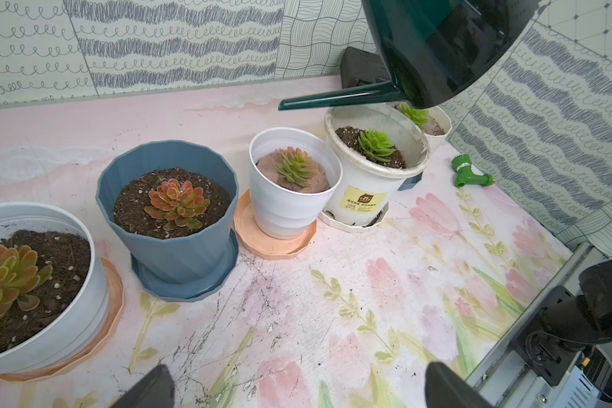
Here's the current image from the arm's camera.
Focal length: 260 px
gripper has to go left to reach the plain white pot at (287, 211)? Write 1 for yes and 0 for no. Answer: 1
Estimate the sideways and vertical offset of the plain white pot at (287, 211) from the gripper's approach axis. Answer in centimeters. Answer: left 1.6; down 4.8
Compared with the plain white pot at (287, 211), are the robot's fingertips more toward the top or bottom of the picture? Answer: bottom
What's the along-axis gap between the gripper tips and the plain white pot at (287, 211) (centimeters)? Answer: 25.5
